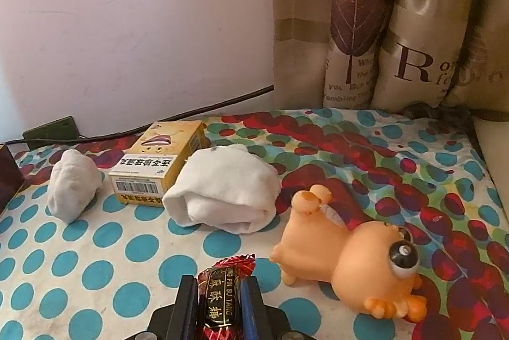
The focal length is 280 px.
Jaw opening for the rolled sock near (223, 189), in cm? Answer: 6.4 cm
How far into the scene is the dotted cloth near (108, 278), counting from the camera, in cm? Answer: 17.0 cm
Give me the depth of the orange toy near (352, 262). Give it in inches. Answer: 4.4 in
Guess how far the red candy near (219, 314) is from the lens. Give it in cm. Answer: 10.5 cm
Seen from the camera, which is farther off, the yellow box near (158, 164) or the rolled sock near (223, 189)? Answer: the yellow box
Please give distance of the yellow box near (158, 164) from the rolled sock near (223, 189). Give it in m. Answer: 0.064 m
